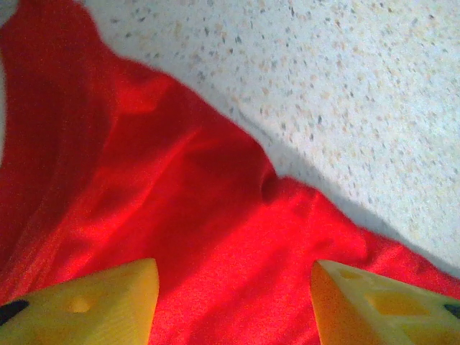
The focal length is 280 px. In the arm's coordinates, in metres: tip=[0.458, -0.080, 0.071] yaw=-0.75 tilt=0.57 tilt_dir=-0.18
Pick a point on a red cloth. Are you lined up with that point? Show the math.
Red cloth: at (180, 201)
Spot straight below the gripper: (199, 240)
Error right in the picture ≈ -0.006 m
Error up in the picture ≈ 0.016 m
Picture right, in the arm's axes = (cos(yaw), sin(yaw)) = (cos(-0.75), sin(-0.75)) = (0.732, -0.682)
Picture up, in the arm's axes = (-sin(yaw), cos(yaw)) = (0.682, 0.732)
Move = error right * picture right + error up * picture up = -0.006 * (0.732, -0.682) + 0.016 * (0.682, 0.732) = (0.007, 0.016) m
New position = tip + move = (0.458, -0.080) + (0.007, 0.016) = (0.465, -0.064) m
Distance to move = sqrt(0.007^2 + 0.016^2) = 0.017 m
Lined up (within 0.02 m)? 0.017 < 0.02, so yes
